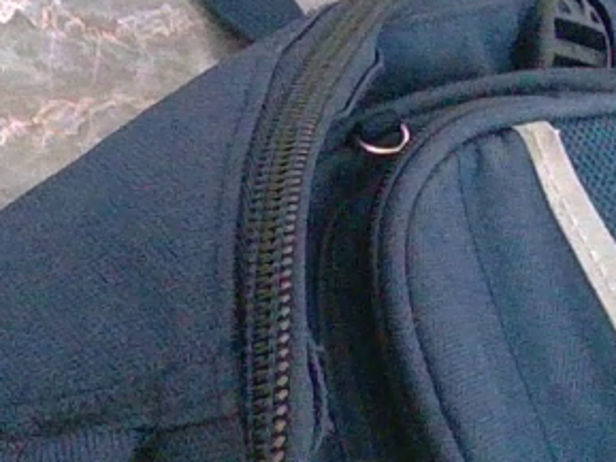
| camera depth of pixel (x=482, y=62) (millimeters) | 208 |
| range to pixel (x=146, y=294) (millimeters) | 115 |
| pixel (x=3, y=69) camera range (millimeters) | 199 |
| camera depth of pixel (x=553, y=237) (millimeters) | 160 |
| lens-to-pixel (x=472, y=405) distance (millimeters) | 140 |
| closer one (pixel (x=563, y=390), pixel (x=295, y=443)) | pixel (x=295, y=443) |
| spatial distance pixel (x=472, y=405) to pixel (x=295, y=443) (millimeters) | 58 |
